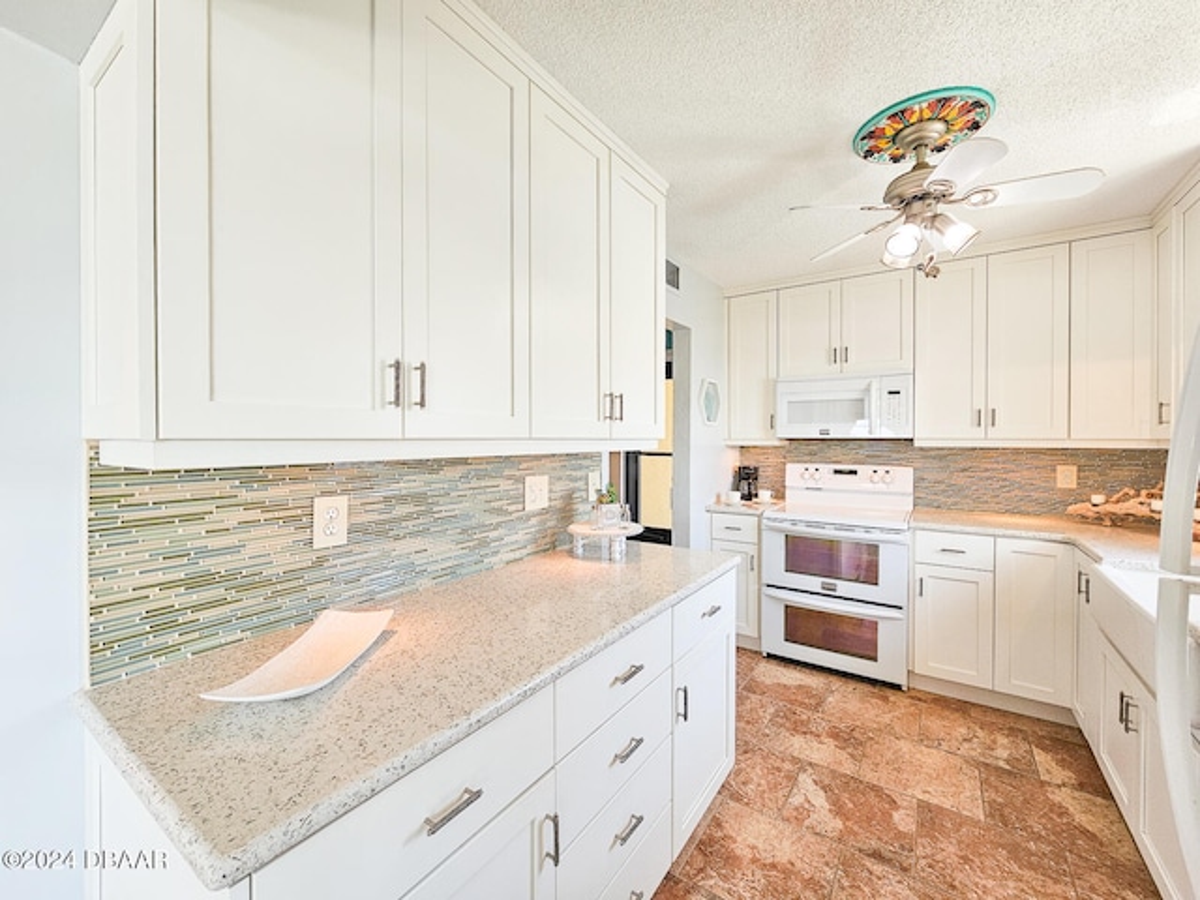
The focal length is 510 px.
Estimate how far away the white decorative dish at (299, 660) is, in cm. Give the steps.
Endpoints: (200, 696), (393, 610)
Physical span ≈ 42.3 cm
Span in the image = √((393 - 200)² + (696 - 610)²) = 211 px
Depth = focal length · physical span / span in the image = 510 · 42.3 / 211 = 102.2 cm
